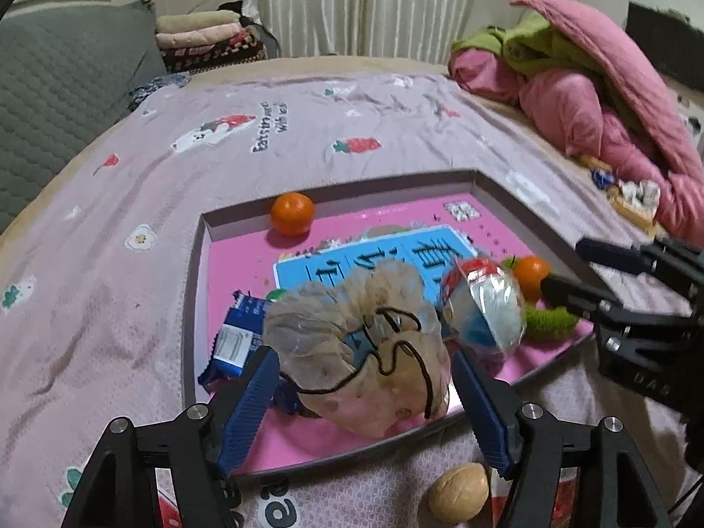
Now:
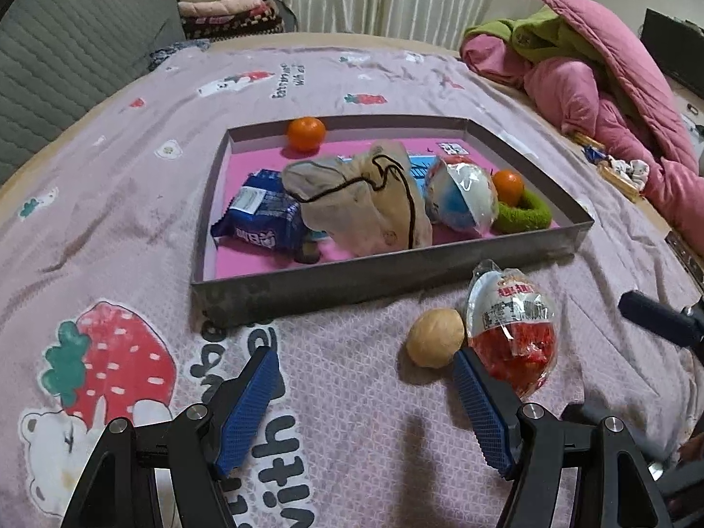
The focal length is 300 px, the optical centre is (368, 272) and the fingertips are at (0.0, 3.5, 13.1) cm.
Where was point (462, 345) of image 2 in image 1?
[485, 505]
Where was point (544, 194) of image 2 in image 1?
[566, 267]
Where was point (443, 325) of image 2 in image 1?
[468, 494]
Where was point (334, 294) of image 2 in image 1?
[348, 461]
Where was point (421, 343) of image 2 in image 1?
[444, 510]
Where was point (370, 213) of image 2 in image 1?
[379, 395]
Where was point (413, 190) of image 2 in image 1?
[433, 358]
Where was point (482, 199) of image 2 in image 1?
[511, 327]
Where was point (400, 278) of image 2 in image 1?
[418, 434]
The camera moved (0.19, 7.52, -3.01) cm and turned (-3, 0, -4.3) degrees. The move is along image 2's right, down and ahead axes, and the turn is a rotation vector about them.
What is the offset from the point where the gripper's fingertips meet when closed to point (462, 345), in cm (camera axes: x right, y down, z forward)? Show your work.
Same point in image 1: (485, 505)
Lens distortion: too large to triangulate
Estimated depth: about 14.4 cm
Right of the camera: about 4.8 cm
Down from the camera: about 3.7 cm
Offset = (right, down, depth) - fingertips = (4.8, 3.7, 14.4) - (0.0, 3.5, 13.1) = (4.8, 0.2, 1.3) cm
Between the fingers? maybe
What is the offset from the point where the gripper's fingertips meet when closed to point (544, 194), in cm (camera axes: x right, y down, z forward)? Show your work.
Same point in image 1: (566, 267)
Lens distortion: too large to triangulate
Estimated depth: about 25.8 cm
Right of the camera: about 17.8 cm
Down from the camera: about -7.9 cm
Offset = (right, down, depth) - fingertips = (17.8, -7.9, 25.8) - (0.0, 3.5, 13.1) = (17.8, -11.4, 12.7) cm
Between the fingers? no
